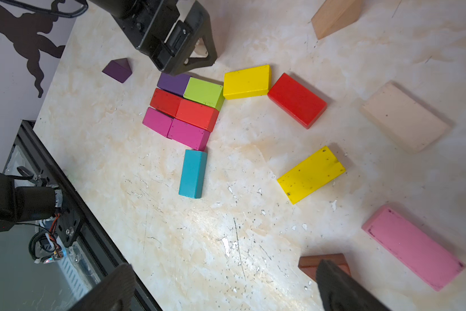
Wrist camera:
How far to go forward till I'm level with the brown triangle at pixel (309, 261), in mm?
That'd be 67mm.

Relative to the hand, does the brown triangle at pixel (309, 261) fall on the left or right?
For the brown triangle at pixel (309, 261), it's right.

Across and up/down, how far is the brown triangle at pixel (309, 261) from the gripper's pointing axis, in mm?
It's 84mm right and 78mm down.

